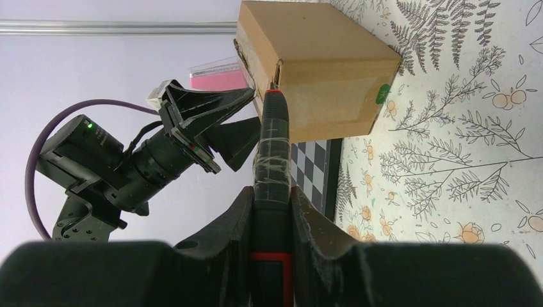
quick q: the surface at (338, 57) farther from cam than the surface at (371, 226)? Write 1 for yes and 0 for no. 0
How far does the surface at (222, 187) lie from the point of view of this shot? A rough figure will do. 91 centimetres.
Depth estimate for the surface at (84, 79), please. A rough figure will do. 83 centimetres.
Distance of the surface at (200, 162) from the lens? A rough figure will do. 32 centimetres.
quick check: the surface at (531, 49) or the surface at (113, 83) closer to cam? The surface at (531, 49).
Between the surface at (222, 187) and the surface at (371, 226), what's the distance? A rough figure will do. 64 centimetres.
